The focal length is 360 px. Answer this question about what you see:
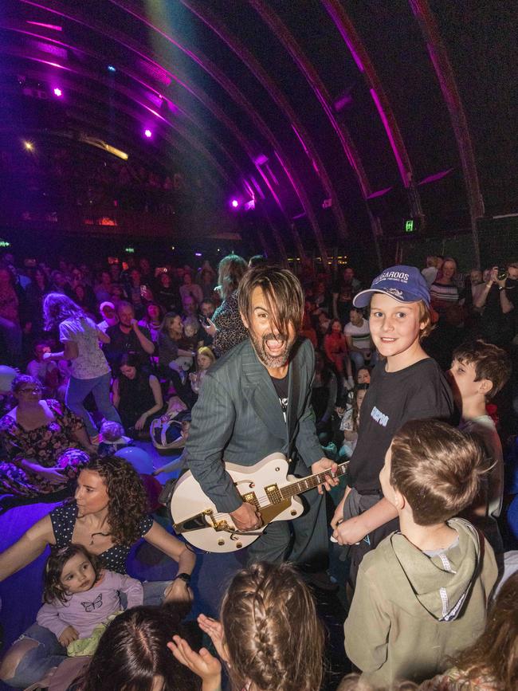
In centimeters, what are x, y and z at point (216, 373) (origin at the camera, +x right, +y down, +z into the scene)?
(-24, 16, 203)

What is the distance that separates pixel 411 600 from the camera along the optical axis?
1213mm

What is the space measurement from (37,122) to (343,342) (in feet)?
58.3

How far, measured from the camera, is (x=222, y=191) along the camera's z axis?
16875mm

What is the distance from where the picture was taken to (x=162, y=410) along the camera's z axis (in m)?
5.75

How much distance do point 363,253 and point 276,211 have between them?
16.6 feet

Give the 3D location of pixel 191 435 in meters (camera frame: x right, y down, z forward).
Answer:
(-0.39, 0.53, 2.07)

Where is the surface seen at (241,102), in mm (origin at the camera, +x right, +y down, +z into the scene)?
(-553, -7845, 11461)

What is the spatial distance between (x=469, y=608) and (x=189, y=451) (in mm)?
1471

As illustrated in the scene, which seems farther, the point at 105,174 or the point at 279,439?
the point at 105,174

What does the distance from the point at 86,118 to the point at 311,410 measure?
19699 millimetres

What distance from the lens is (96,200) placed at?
52.5 ft

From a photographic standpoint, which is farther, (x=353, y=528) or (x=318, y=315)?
(x=318, y=315)

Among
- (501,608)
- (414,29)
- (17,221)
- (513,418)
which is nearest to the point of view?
(501,608)

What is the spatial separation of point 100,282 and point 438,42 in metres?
11.5

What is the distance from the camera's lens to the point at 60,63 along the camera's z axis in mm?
14266

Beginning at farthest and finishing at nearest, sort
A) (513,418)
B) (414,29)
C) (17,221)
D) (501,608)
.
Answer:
(17,221) > (414,29) > (513,418) > (501,608)

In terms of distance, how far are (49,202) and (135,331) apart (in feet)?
42.1

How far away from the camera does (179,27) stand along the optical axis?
1018 centimetres

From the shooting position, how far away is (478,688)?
1.02 metres

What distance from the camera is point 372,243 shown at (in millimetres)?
9836

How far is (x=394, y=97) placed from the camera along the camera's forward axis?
768 cm

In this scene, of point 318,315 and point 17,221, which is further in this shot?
point 17,221
